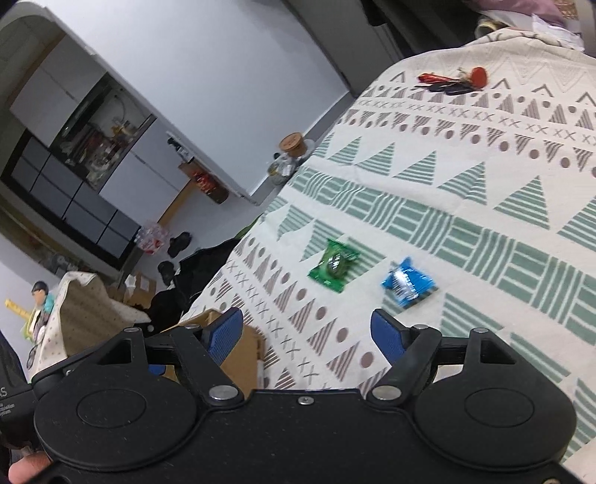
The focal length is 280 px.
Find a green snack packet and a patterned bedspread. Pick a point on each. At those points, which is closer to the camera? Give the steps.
Green snack packet: at (338, 257), depth ≈ 33.8 cm
Patterned bedspread: at (479, 185), depth ≈ 28.0 cm
Depths: 28.0 < 33.8
Answer: patterned bedspread
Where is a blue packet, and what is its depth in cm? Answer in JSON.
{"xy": [406, 283], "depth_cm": 25.6}
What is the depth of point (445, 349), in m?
0.08
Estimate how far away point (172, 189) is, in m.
2.28
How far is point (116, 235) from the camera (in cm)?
252.8
